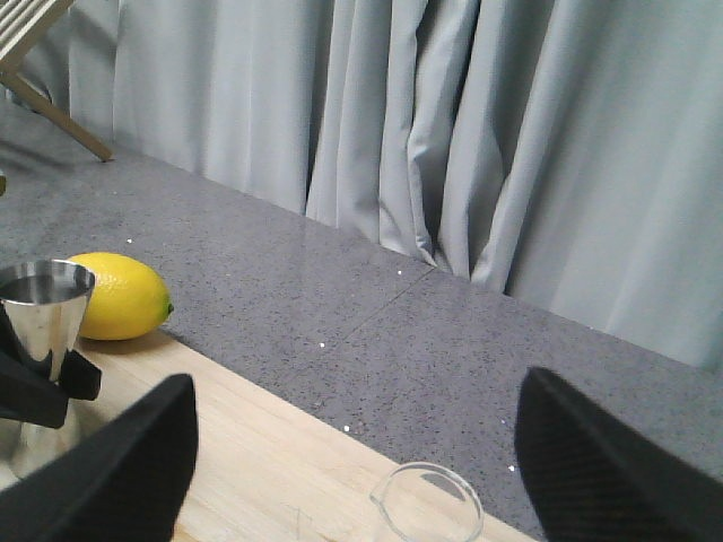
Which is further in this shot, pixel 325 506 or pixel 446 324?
pixel 446 324

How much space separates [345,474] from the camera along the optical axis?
341mm

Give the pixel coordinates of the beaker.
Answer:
(428,509)

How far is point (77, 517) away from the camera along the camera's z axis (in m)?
0.067

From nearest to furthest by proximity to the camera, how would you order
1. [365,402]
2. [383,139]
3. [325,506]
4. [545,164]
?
[325,506], [365,402], [545,164], [383,139]

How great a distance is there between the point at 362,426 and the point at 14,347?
0.753ft

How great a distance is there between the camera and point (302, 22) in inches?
26.40

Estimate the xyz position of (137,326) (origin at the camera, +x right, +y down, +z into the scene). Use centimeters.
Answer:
(-16.4, 4.9, 39.9)

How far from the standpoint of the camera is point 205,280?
562 millimetres

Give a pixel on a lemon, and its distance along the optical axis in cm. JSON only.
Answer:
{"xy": [114, 296], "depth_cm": 38.4}

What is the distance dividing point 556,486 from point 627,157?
526 millimetres

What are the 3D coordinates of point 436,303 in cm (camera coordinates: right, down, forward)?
(7.6, 4.7, 59.2)

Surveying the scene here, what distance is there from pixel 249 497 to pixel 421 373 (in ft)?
0.659

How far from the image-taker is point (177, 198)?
742 millimetres

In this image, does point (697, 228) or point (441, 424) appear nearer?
point (441, 424)

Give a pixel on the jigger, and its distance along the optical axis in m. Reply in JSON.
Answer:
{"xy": [40, 311], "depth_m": 0.265}

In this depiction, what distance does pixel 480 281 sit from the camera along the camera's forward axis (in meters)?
0.643

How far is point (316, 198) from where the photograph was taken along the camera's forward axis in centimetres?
73.7

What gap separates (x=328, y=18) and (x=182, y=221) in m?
0.307

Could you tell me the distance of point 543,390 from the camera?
102 millimetres
